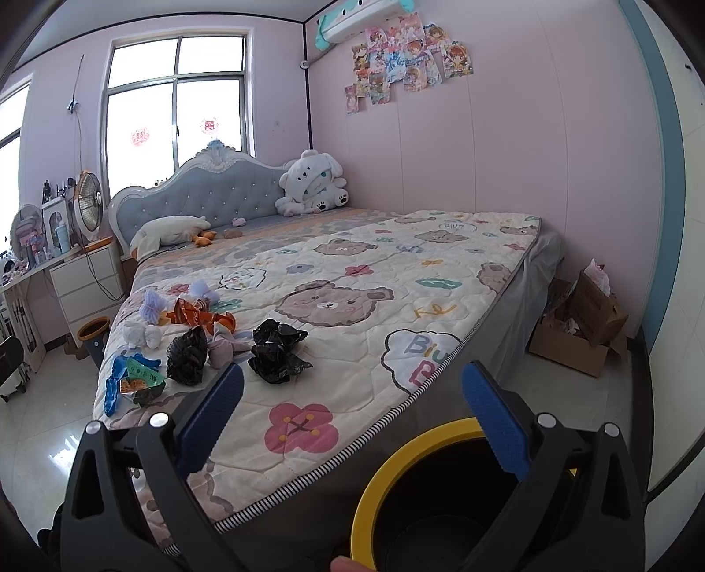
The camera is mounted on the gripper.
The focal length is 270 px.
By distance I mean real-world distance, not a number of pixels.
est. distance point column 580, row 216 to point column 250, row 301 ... 1589 mm
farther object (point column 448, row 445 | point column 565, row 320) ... point column 565, row 320
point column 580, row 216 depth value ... 1053 mm
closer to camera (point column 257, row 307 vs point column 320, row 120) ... point column 257, row 307
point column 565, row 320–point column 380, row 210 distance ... 1637 mm
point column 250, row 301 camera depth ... 585 mm
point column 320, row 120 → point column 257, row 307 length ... 2550 mm
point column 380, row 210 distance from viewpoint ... 2211 mm
